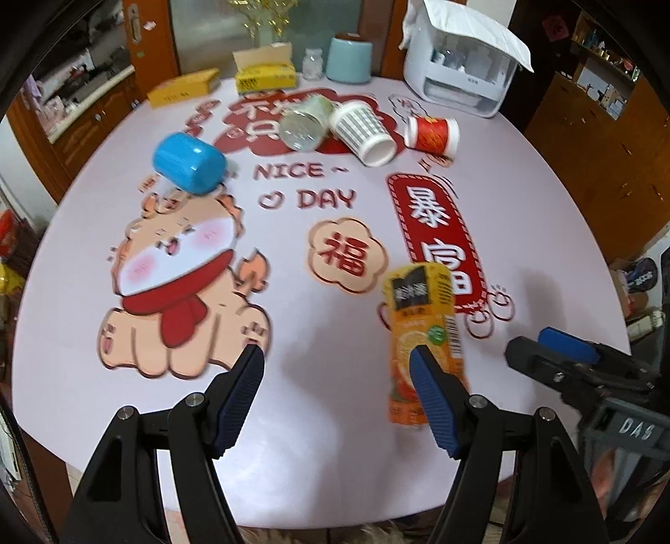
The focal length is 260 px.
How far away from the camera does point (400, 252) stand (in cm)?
26.9

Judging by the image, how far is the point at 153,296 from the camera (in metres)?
0.221

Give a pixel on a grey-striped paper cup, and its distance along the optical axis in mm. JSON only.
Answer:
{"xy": [363, 132], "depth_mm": 291}

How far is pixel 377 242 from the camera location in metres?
0.272

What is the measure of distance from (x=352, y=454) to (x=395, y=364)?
86 millimetres

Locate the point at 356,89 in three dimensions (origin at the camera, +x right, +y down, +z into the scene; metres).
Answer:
(0.055, -0.456, 0.477)

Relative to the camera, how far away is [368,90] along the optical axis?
0.479 metres

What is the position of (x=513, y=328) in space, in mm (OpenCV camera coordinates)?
(207, 51, 240)

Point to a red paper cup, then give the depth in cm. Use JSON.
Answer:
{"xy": [432, 133], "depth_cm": 32.2}

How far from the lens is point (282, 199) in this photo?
11.38 inches

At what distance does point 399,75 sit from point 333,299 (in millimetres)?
711

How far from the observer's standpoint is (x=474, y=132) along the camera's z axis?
446mm

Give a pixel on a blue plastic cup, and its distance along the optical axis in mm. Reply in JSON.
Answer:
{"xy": [189, 162], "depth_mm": 244}

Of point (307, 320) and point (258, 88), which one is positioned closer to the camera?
point (307, 320)

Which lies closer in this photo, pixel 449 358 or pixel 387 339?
pixel 449 358

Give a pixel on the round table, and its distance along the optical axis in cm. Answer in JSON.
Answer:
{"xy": [524, 234], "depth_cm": 31.1}

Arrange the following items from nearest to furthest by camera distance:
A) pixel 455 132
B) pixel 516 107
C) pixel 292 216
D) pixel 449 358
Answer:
1. pixel 449 358
2. pixel 292 216
3. pixel 455 132
4. pixel 516 107

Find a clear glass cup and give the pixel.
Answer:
[302,122]

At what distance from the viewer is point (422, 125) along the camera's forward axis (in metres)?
0.321

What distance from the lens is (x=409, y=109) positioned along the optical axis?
451mm

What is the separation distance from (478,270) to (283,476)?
293mm

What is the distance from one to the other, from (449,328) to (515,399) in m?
0.145
